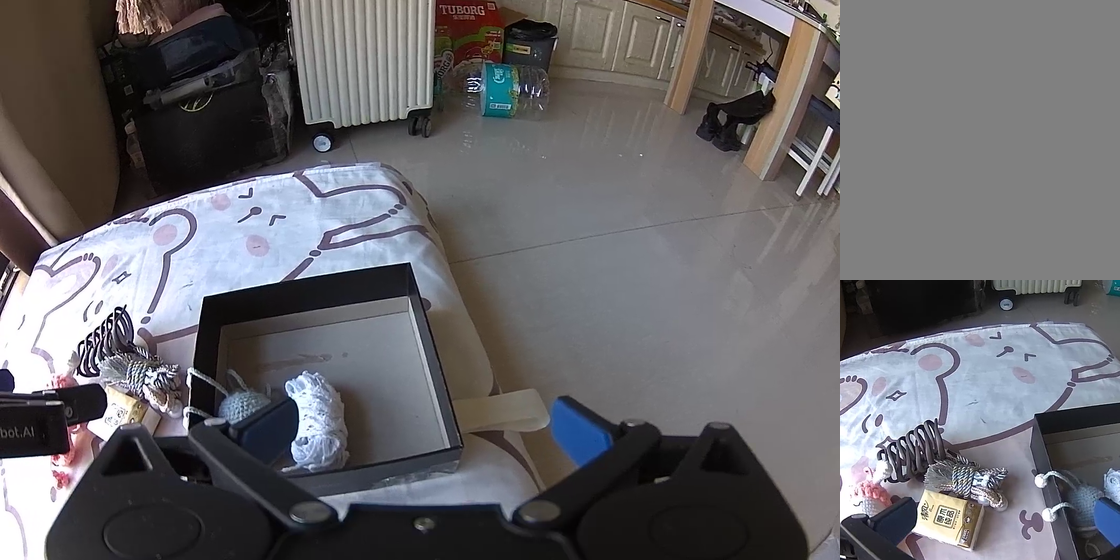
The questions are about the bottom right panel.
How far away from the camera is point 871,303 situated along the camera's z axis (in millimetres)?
769

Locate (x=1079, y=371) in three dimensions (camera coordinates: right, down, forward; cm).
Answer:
(17.6, -8.8, 45.1)

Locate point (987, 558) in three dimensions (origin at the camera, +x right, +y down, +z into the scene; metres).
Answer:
(0.006, 0.154, 0.272)

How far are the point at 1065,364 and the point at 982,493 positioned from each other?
0.29 metres

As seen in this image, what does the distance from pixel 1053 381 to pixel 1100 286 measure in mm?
906

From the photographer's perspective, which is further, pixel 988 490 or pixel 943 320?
pixel 943 320

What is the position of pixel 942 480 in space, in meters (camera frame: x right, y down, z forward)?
(-0.043, 0.068, 0.298)

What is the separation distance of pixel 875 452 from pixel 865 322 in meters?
0.64

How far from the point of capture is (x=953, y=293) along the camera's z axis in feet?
2.67

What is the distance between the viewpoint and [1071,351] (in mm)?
488

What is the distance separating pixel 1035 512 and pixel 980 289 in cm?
78.3

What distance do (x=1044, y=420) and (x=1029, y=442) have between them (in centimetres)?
5.6

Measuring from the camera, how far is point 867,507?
0.28m

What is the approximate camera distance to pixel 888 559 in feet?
0.22

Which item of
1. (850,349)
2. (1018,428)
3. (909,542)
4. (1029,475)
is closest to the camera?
(909,542)

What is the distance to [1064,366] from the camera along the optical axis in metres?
0.46

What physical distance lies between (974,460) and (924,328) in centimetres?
65.9

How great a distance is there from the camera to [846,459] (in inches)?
14.70

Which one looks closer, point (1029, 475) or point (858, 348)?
point (1029, 475)

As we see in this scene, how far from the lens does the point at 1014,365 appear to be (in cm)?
47.2

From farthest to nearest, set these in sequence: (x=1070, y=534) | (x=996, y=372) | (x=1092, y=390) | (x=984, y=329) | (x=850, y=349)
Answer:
(x=850, y=349) → (x=984, y=329) → (x=996, y=372) → (x=1092, y=390) → (x=1070, y=534)

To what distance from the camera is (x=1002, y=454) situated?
355 millimetres

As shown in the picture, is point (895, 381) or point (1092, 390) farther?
point (895, 381)
